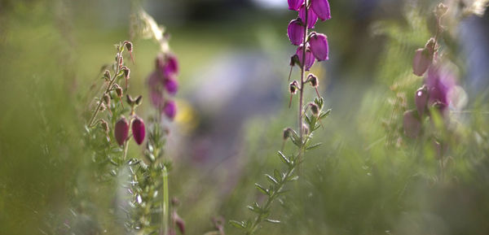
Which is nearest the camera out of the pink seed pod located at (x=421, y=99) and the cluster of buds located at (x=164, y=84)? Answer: pink seed pod
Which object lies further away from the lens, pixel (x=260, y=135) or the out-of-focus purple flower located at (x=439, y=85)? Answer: pixel (x=260, y=135)
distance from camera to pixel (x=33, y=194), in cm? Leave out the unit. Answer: 22.2
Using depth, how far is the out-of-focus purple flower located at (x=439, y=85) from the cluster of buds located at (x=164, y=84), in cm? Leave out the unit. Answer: 13.3
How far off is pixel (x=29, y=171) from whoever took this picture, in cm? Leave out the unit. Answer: 22.1
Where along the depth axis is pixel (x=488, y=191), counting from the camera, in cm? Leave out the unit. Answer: 20.6
